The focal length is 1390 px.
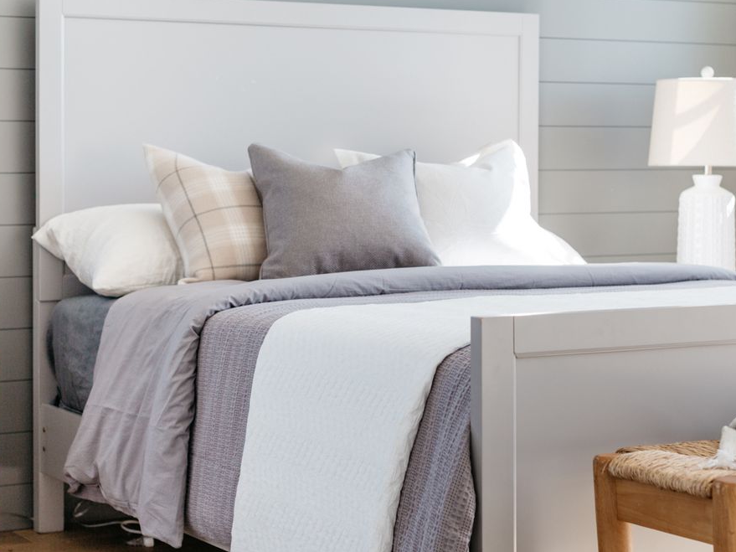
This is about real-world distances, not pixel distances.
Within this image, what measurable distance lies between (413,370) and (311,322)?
34 centimetres

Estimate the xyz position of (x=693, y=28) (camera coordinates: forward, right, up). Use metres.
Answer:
(4.44, 1.05, 0.80)

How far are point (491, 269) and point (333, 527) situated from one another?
101 centimetres

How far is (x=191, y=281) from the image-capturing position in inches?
124

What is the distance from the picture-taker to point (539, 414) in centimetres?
203

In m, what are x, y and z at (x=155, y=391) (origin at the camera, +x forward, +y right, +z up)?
(2.69, -0.41, -0.22)

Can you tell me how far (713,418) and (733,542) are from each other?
1.40 ft

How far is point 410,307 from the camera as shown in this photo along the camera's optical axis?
246 cm

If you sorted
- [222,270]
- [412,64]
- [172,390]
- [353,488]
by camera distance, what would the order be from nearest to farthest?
1. [353,488]
2. [172,390]
3. [222,270]
4. [412,64]

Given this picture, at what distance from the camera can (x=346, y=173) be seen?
127 inches

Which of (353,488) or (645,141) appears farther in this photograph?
(645,141)

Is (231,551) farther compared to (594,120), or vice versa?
(594,120)

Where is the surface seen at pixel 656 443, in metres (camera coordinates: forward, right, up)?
(2.13, 0.44, -0.26)

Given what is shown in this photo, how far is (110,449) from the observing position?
2.84m

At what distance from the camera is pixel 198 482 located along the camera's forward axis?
2.55 m

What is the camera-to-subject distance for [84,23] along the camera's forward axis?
11.6 feet

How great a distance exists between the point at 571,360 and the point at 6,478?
1.99 meters

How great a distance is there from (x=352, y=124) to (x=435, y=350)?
6.20 ft

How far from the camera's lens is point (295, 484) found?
223cm

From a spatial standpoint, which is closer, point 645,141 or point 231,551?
point 231,551

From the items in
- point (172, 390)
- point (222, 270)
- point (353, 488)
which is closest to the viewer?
point (353, 488)

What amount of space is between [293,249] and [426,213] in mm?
479

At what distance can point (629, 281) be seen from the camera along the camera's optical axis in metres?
3.05
